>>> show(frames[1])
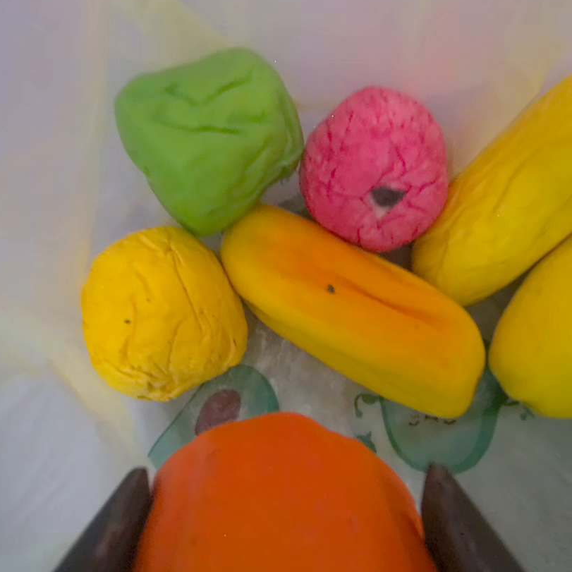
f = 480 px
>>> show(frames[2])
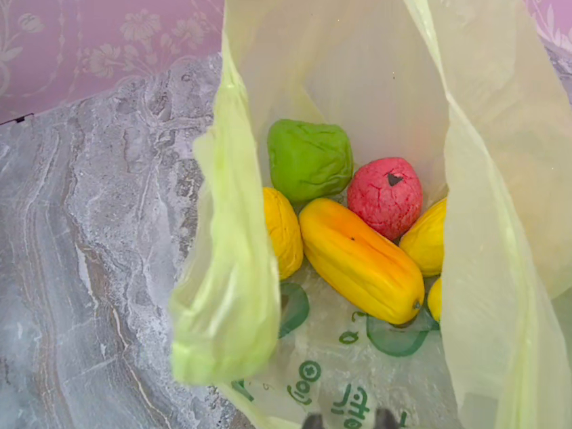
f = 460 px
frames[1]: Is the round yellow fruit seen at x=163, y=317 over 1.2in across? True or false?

True.

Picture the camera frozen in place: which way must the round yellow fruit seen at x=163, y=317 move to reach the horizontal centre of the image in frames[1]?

Right.

